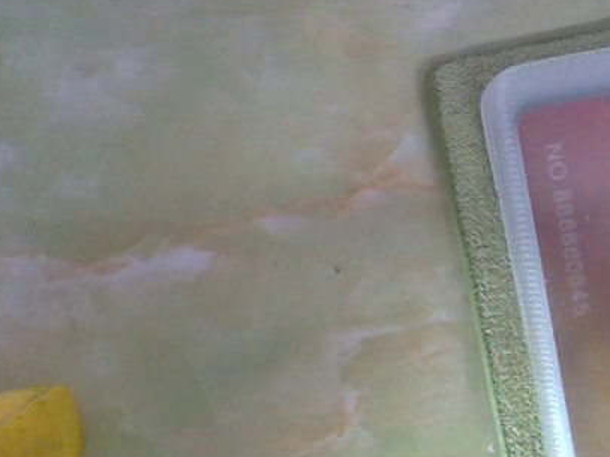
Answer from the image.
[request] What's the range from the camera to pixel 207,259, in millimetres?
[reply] 98
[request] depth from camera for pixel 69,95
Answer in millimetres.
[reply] 97
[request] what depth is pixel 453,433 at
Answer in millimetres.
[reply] 99
